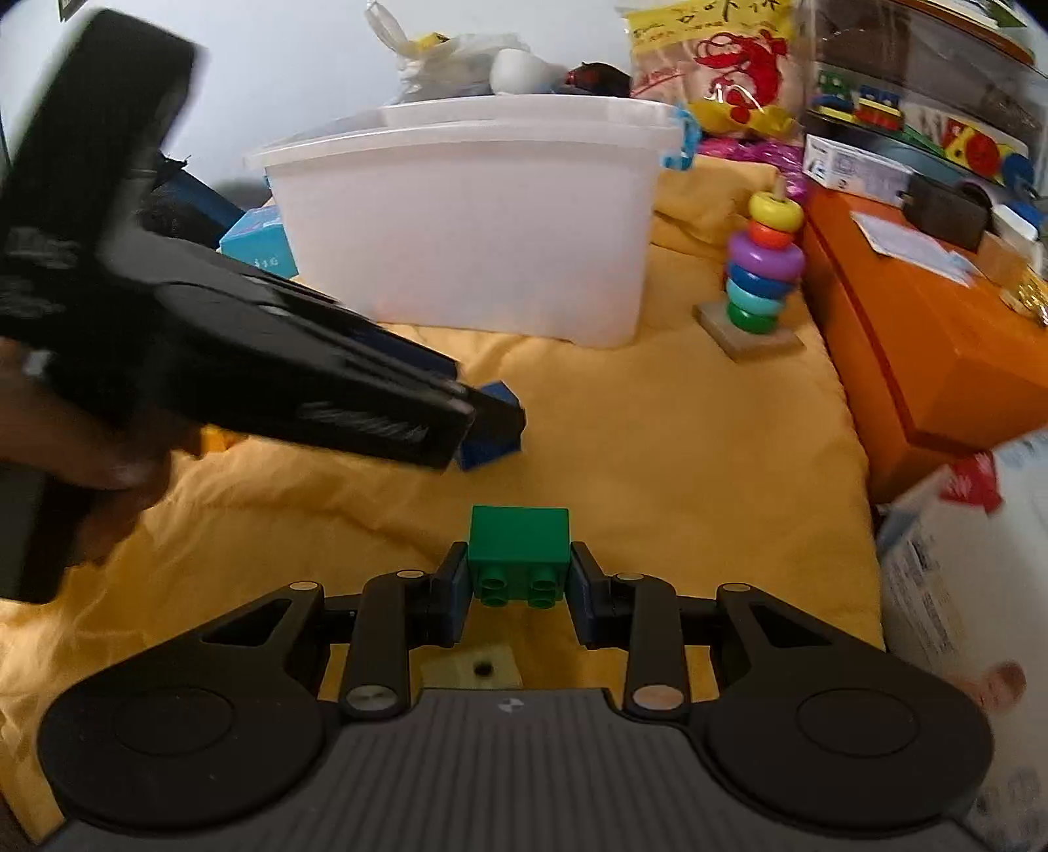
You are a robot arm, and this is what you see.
How wide is the green brick @ column 519, row 548, so I know how far to open the claw, in inches? Round it.
1 inch
please estimate depth for the cloth @ column 655, row 459
In inches, please. Round it.
9 inches
I need to know which of the green brick @ column 519, row 548 and the teal box @ column 259, row 243 is farther from the camera.
the teal box
How much distance lies between the bin @ column 472, row 223 and the teal box @ column 259, row 243, point to point, in inches? Round it.
9 inches
